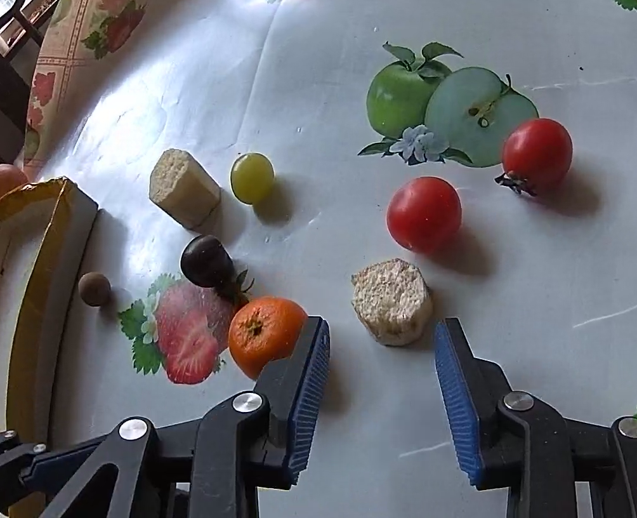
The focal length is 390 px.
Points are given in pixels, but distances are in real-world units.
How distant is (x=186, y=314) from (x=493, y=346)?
0.489ft

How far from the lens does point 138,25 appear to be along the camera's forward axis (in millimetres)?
337

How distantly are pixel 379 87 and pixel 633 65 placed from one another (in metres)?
0.148

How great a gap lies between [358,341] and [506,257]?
0.069 meters

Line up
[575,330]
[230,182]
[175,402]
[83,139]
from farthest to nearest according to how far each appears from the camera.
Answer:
1. [83,139]
2. [230,182]
3. [175,402]
4. [575,330]

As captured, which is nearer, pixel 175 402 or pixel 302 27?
pixel 175 402

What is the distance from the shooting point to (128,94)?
0.308 meters

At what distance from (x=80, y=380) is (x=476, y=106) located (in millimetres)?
282

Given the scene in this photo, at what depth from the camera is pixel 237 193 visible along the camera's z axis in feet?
0.654

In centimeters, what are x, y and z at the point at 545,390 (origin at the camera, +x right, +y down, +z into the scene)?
(7.8, 4.9, 11.5)

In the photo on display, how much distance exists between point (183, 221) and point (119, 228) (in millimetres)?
74

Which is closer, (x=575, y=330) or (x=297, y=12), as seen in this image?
(x=575, y=330)

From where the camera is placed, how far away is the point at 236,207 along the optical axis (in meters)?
0.212

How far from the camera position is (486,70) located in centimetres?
17.5

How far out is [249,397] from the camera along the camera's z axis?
84 mm

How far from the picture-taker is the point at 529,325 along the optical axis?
12.8cm

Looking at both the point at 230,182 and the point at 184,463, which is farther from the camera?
the point at 230,182

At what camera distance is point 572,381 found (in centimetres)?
11.2

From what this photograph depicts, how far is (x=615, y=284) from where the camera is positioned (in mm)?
117

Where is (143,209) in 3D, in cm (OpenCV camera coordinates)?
(-12.1, -3.1, 24.7)

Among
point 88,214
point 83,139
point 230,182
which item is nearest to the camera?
point 230,182

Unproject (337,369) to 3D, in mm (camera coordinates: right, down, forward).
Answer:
(7, 44, 153)

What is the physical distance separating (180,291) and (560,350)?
0.603 ft
